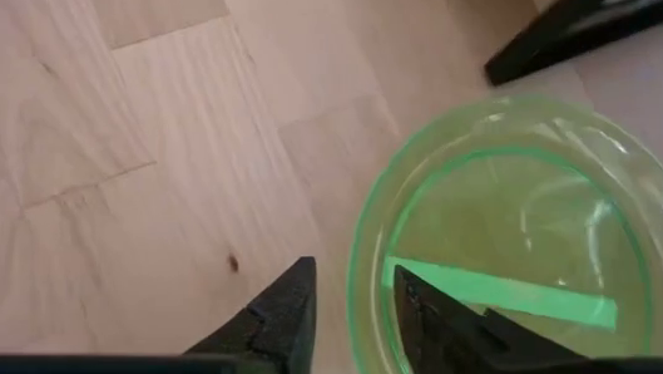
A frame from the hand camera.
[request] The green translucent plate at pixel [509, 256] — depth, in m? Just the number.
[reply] 0.166
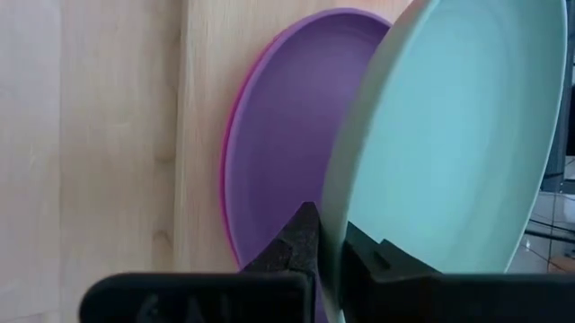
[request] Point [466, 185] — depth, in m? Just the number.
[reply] 0.171
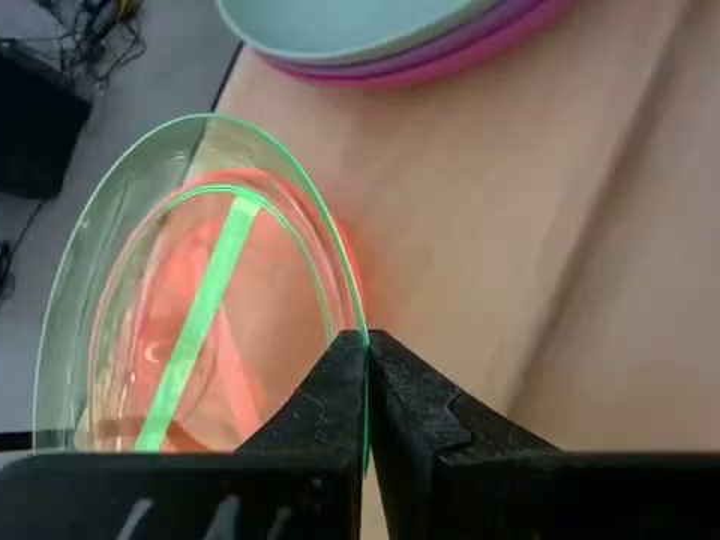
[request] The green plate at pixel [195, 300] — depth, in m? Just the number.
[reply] 0.187
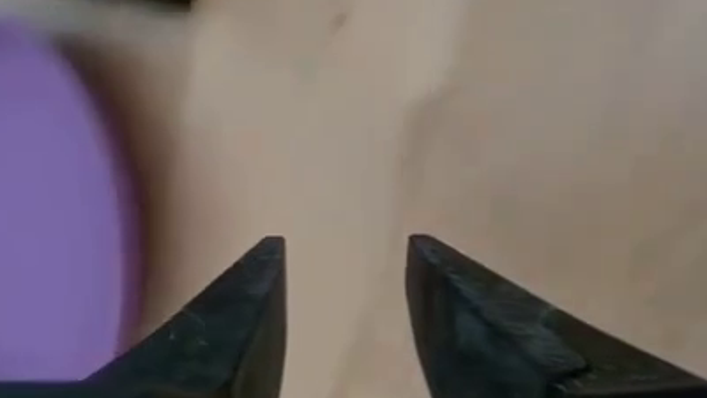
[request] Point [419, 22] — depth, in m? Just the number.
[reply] 0.168
